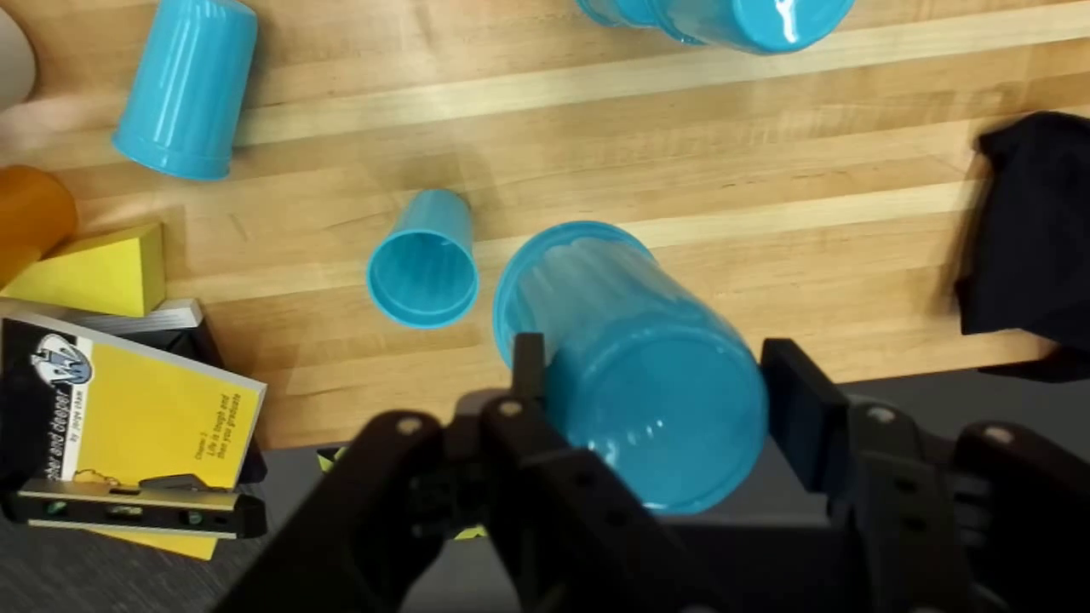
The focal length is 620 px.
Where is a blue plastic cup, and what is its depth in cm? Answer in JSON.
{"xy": [421, 269], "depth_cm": 49.0}
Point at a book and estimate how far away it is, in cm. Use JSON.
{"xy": [123, 414], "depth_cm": 53.8}
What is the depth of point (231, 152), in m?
0.488
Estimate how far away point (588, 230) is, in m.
0.223
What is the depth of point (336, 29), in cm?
44.8
